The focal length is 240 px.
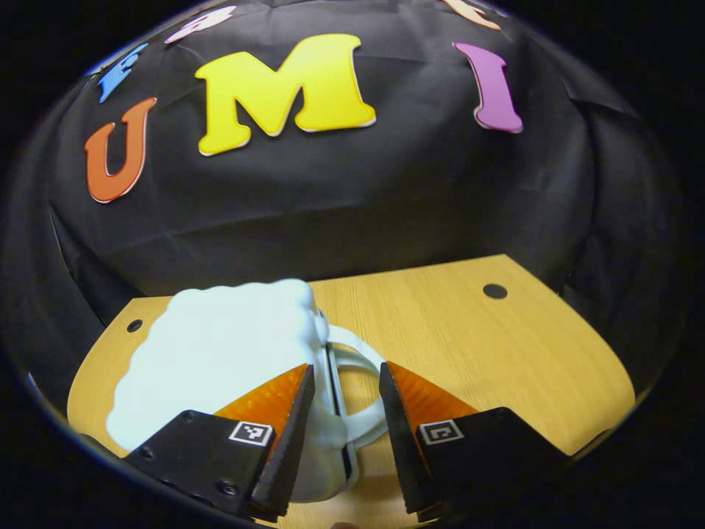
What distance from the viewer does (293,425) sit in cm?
7.1

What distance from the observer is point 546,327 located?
11.46 inches

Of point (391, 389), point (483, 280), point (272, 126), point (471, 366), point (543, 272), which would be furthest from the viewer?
point (543, 272)

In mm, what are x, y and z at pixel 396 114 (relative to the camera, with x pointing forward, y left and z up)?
(334, -79, 307)

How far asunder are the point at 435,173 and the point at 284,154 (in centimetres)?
28.2

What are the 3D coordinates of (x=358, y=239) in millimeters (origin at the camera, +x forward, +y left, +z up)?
(457, -11, 55)

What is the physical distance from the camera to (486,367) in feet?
0.835

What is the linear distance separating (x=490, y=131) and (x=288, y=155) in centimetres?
41.3

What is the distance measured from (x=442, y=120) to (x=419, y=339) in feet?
1.469

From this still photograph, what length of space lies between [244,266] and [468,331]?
1.479 feet

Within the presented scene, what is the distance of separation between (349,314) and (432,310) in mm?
146

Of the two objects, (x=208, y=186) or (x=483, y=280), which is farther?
(x=483, y=280)

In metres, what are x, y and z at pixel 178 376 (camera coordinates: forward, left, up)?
(0.111, 0.123, -0.089)

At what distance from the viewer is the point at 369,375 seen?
0.939ft

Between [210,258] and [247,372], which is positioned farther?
[210,258]

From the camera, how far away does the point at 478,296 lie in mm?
394

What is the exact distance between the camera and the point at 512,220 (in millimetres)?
454

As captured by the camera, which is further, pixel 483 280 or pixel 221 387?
pixel 483 280

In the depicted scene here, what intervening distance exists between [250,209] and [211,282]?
226 millimetres

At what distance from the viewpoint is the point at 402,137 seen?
1.172 ft

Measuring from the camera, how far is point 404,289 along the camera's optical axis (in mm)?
445

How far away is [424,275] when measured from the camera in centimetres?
48.2

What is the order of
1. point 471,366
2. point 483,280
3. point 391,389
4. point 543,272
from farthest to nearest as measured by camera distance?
point 543,272, point 483,280, point 471,366, point 391,389
